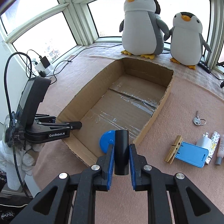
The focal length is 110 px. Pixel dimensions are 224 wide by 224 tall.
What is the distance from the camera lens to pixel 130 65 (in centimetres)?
29.1

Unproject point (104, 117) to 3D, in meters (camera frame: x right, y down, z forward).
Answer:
(-0.019, 0.013, 0.259)

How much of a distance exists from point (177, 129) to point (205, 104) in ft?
0.40

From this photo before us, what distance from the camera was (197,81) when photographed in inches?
10.02

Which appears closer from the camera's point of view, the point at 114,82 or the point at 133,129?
the point at 133,129

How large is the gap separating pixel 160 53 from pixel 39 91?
0.42 meters

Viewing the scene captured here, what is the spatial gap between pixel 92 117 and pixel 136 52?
31.5 centimetres

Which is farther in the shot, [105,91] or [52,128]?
[105,91]

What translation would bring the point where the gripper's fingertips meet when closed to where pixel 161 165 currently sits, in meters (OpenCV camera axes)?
(0.082, 0.057, 0.044)

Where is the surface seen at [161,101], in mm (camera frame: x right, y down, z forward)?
(86, -20, 171)

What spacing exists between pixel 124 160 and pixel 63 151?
0.20m

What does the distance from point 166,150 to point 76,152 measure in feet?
0.56

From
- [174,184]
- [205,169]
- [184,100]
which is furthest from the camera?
[184,100]

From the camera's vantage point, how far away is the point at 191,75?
271 millimetres

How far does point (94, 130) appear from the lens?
0.24 m

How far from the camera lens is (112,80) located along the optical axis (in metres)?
0.31

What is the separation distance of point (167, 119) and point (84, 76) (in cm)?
32.8

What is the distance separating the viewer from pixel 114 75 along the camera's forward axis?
0.997ft

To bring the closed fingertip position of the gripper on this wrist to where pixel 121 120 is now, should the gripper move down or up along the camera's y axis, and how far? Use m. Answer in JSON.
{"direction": "up", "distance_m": 0.026}

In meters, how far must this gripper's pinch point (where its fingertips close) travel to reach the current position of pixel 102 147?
0.09

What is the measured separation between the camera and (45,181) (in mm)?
206

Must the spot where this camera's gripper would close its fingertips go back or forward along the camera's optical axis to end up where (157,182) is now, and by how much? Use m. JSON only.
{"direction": "back", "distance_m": 0.072}

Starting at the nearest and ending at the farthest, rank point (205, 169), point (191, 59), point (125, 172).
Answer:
1. point (125, 172)
2. point (205, 169)
3. point (191, 59)

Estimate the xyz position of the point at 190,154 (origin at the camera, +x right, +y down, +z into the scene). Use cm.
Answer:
(13.8, 7.5, 14.1)

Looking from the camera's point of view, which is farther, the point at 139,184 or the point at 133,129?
the point at 133,129

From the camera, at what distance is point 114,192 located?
6.45 inches

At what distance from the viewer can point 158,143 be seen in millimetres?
195
